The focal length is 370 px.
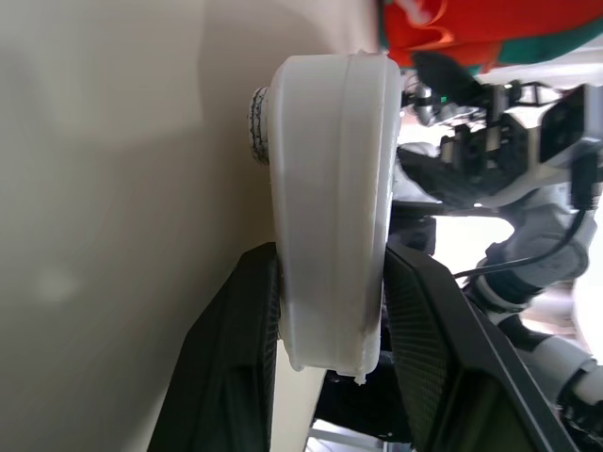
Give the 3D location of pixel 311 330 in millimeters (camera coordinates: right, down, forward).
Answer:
(3, 26, 94)

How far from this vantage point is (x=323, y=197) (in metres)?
0.077

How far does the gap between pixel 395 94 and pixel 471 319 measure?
0.147ft

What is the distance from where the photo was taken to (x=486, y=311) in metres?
0.379

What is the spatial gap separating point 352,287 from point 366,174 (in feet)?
0.088

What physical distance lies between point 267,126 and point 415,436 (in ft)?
0.224

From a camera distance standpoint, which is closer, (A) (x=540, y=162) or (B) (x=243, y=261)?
(B) (x=243, y=261)

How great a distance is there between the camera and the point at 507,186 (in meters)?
0.259

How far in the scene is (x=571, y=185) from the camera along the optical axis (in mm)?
237

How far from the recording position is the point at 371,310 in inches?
3.48

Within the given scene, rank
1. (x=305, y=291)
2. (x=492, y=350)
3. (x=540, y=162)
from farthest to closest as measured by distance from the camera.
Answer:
(x=540, y=162) → (x=305, y=291) → (x=492, y=350)

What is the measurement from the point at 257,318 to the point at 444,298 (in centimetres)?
3.4

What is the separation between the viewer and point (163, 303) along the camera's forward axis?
0.241ft

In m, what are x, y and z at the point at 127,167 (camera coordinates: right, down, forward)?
(-0.032, -0.011, 0.068)

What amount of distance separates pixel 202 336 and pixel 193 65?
0.055 metres

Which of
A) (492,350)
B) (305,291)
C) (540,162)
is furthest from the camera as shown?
(540,162)

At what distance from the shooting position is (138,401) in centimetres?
7.0

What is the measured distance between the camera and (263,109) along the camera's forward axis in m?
0.082

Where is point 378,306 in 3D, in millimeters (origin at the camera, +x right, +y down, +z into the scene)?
(18, 19, 89)

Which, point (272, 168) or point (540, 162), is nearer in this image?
point (272, 168)

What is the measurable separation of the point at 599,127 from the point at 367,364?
0.208 metres

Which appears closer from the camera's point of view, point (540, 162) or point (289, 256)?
point (289, 256)

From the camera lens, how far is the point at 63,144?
58mm
